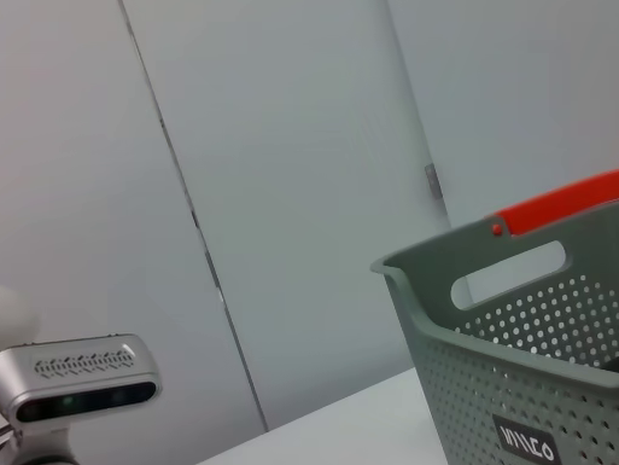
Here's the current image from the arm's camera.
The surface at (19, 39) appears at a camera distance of 843 mm.
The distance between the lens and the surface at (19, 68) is 844 mm.
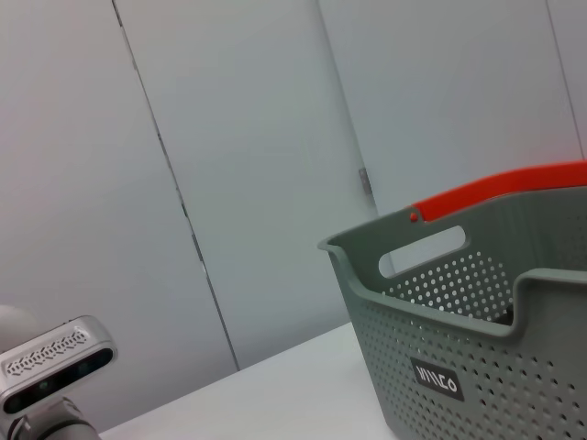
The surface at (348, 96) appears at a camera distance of 896 mm.
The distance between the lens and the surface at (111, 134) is 849 mm.
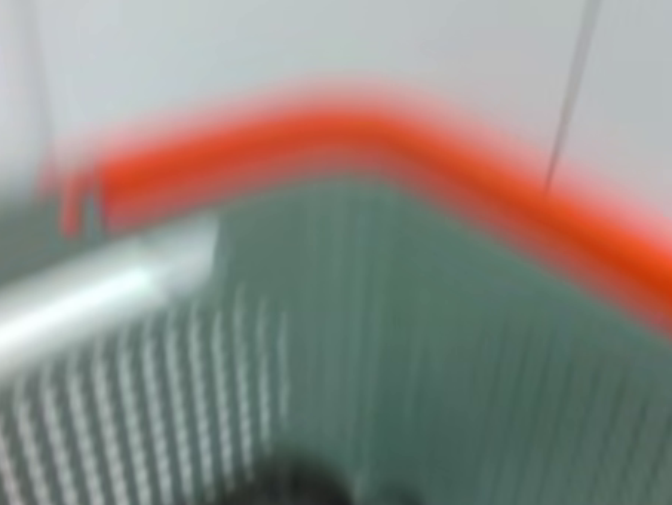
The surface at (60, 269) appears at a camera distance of 322 mm.
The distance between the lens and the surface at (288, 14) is 424 mm.
